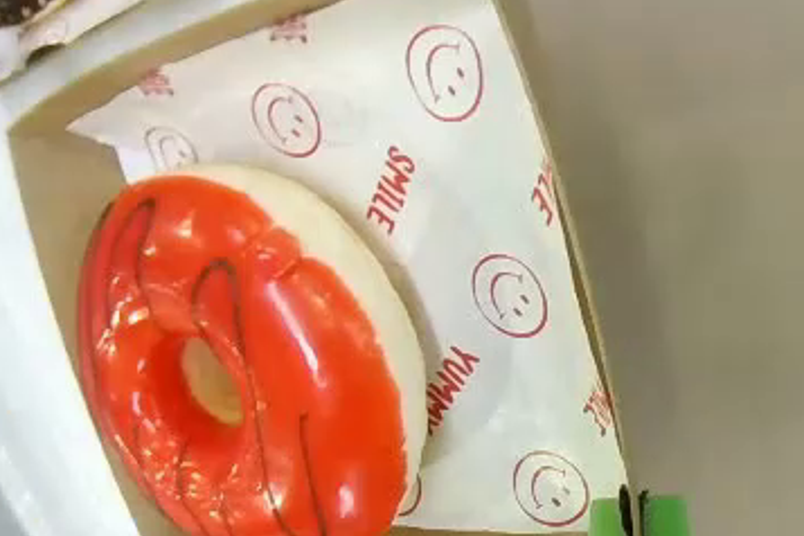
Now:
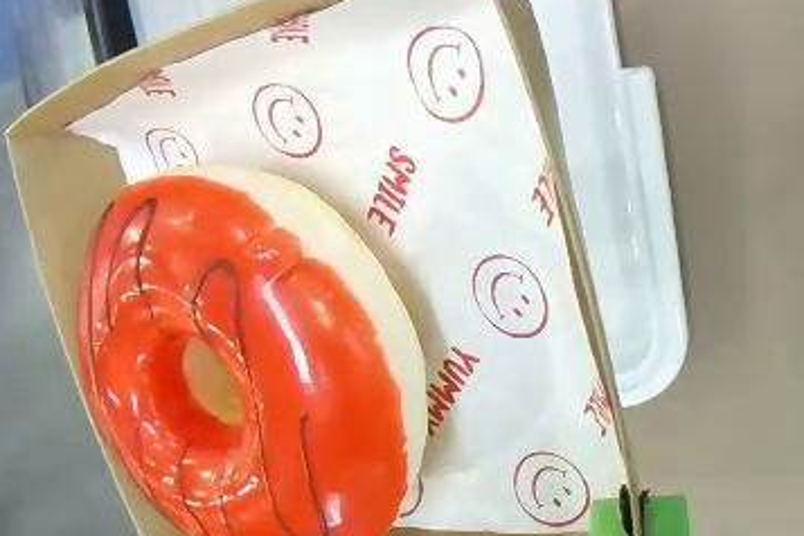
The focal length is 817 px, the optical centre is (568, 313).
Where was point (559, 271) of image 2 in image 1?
moved
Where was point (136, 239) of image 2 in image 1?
moved
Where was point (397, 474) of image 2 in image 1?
moved
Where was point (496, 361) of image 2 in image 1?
moved
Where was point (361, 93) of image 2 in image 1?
moved
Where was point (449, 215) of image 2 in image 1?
moved
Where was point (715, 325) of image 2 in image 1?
[638, 445]
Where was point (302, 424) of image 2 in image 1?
moved
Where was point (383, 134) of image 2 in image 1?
moved
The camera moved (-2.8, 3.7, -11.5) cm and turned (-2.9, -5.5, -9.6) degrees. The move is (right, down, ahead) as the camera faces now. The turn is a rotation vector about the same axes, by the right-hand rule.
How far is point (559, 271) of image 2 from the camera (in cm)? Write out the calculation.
Match in image 1: it moved, so can't triangulate
Depth by eye ~ 14.8 cm
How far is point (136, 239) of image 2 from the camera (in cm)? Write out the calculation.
Match in image 1: it moved, so can't triangulate
Depth by eye ~ 14.2 cm
